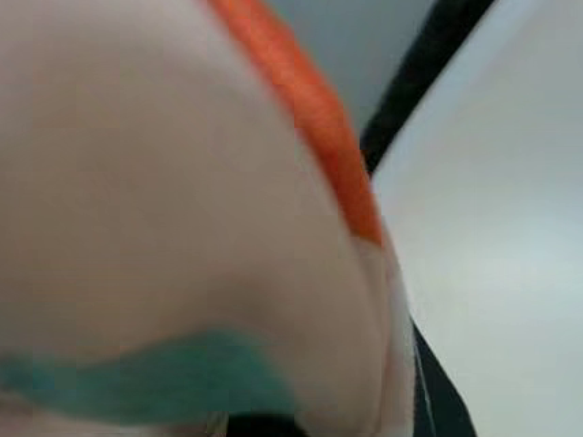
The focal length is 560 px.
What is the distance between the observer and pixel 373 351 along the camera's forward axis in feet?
0.225

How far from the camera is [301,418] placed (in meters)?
0.067

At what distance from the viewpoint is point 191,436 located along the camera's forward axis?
0.270 feet

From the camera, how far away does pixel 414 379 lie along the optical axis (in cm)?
6.9

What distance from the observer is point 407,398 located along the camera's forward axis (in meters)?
0.065

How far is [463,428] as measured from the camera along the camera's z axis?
6.7cm

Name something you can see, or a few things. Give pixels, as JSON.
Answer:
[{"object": "pillow", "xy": [105, 223]}]

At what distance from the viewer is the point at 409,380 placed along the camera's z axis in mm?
66

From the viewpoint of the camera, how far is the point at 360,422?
6.6 centimetres
